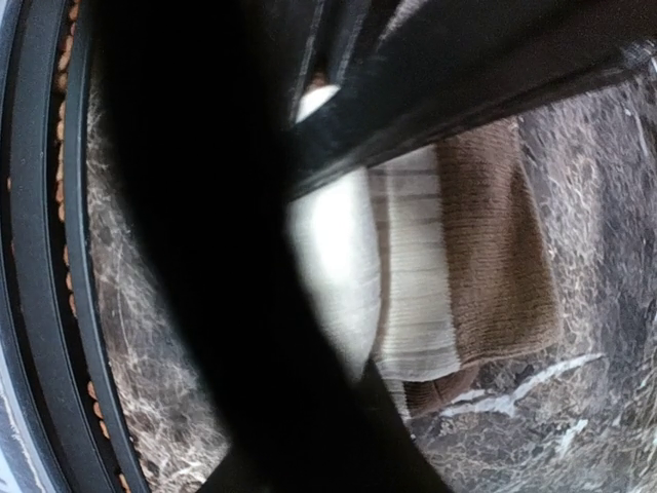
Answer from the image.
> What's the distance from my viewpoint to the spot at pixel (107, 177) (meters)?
The image puts the spot at pixel (107, 177) at a depth of 0.097 m.
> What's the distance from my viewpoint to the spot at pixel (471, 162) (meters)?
The image puts the spot at pixel (471, 162) at a depth of 0.086 m.
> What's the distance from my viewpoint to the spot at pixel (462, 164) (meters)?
The image puts the spot at pixel (462, 164) at a depth of 0.086 m.
